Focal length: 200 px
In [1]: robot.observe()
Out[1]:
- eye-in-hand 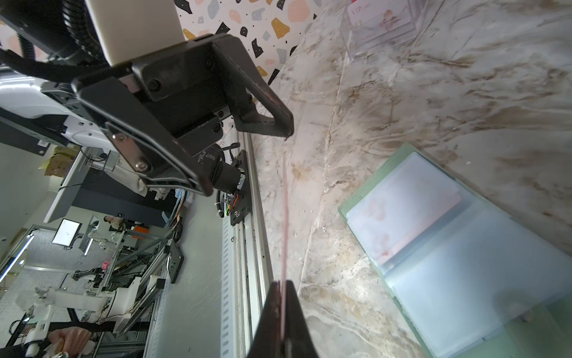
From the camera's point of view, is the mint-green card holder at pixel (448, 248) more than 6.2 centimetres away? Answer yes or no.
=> Yes.
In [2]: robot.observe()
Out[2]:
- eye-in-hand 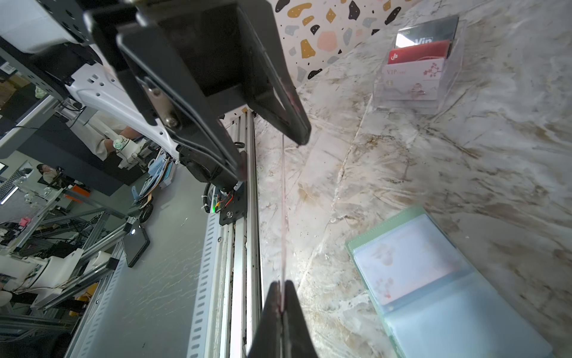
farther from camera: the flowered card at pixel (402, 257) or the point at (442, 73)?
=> The point at (442, 73).
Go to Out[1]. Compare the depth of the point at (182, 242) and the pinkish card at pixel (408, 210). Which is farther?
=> The point at (182, 242).
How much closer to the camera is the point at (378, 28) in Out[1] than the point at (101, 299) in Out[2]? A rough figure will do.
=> 24 centimetres.
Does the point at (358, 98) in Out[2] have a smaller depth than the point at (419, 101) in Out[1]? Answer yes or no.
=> No.
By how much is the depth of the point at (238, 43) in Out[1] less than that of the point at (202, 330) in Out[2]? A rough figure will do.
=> 18 centimetres.
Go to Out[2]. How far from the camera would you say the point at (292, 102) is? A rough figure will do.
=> Around 11 centimetres.
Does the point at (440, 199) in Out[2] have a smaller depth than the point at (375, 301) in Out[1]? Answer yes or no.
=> No.
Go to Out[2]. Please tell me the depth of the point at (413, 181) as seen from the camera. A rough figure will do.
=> Around 27 centimetres.
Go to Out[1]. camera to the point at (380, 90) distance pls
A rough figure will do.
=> Around 27 centimetres.
